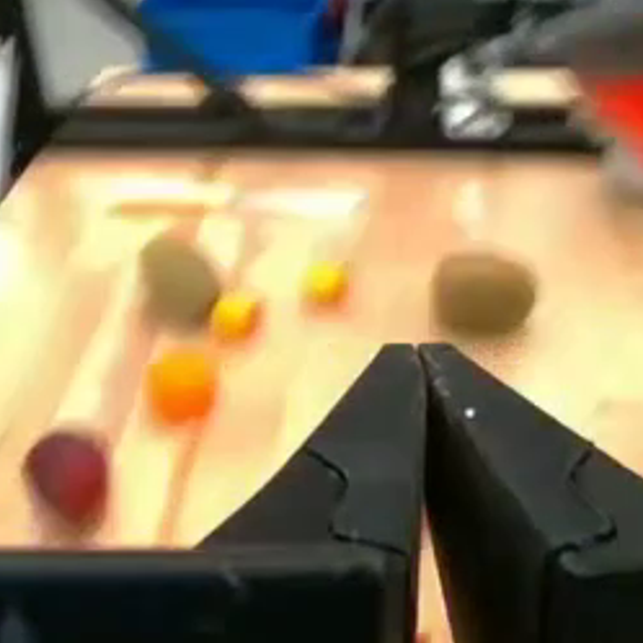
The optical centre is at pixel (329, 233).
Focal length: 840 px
> Taking the camera as the origin, where is the dark red ball? Express it as x, y, z in cm along x right, y down, z forward.
-13.7, 11.8, 42.7
